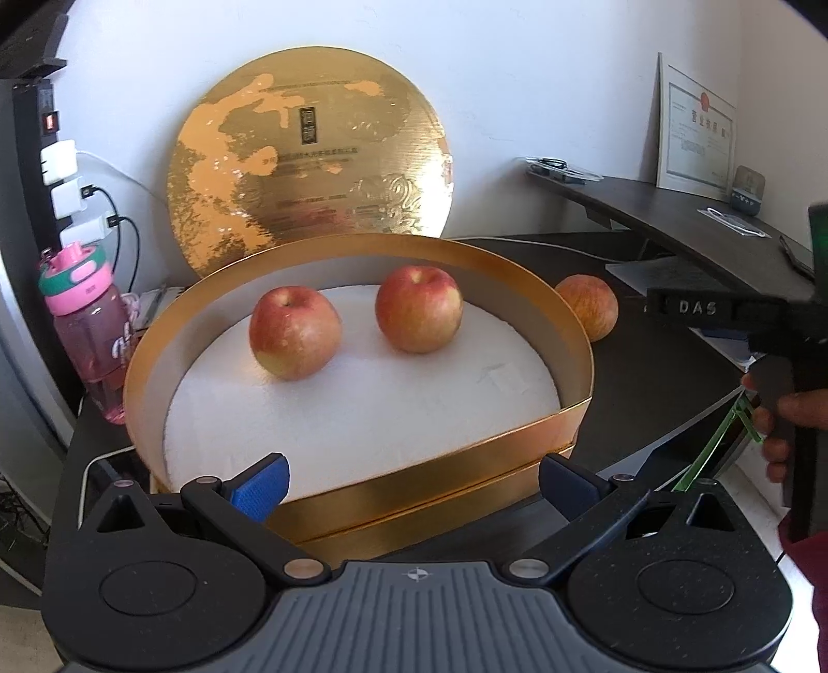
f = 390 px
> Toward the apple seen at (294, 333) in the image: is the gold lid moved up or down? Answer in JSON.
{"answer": "down"}
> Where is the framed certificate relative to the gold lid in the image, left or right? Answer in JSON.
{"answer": "right"}
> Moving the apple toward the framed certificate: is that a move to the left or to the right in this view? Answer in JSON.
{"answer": "right"}
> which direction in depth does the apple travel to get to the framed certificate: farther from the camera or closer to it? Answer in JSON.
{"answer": "farther"}
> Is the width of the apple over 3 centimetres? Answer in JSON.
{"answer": true}
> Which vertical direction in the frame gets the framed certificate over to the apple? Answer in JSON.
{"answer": "down"}
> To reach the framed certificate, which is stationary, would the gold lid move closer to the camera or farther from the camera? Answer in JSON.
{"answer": "farther"}
